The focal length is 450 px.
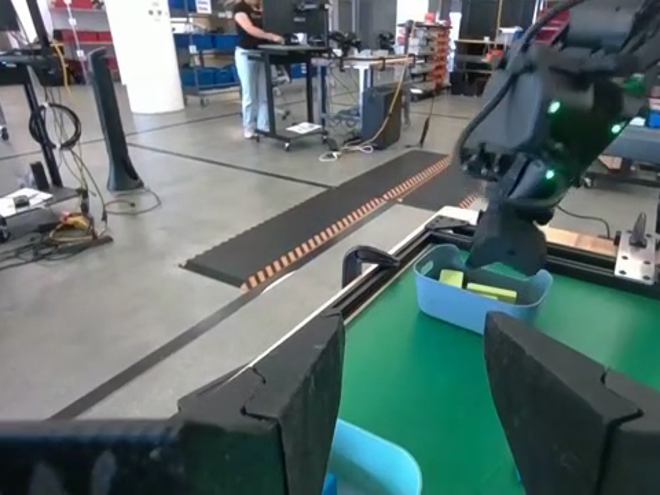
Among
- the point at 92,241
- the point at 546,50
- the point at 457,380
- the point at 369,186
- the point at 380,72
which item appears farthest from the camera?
the point at 380,72

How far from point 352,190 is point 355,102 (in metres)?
2.019

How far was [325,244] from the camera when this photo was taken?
2.594 m

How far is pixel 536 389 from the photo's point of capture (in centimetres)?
7.5

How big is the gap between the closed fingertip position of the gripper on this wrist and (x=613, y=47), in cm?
31.6

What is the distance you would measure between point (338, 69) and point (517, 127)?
14.895ft

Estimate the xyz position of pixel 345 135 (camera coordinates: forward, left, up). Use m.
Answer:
(4.573, -0.171, 1.145)

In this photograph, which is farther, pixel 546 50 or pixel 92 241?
pixel 92 241

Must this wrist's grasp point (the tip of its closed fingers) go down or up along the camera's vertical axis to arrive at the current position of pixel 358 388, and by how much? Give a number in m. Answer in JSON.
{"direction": "down", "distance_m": 0.120}

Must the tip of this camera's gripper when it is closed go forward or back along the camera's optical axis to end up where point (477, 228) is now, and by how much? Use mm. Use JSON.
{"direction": "forward", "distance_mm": 272}

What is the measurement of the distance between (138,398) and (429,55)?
5.470 meters

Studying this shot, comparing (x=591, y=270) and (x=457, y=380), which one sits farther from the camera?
(x=591, y=270)

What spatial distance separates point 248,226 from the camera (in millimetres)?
2849

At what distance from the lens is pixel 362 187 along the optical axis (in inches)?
133.69

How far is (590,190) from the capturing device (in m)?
3.357

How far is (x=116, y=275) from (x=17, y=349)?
0.583m

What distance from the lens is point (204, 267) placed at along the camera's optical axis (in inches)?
94.57

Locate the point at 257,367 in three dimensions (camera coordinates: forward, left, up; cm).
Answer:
(7.6, 1.2, -2.0)

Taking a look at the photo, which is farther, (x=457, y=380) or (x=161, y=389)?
(x=161, y=389)

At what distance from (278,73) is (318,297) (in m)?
3.640

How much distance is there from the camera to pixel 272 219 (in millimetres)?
2945

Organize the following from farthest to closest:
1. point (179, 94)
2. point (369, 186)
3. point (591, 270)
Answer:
point (179, 94), point (369, 186), point (591, 270)

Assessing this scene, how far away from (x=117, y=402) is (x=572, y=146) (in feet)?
5.465

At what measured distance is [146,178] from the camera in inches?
147.01

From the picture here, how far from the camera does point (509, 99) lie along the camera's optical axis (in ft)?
1.055

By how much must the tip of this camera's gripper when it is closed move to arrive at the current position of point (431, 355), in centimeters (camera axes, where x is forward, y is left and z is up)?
(36.9, -8.9, -9.8)

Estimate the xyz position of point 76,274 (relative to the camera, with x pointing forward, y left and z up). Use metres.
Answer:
(2.407, 1.291, -0.138)
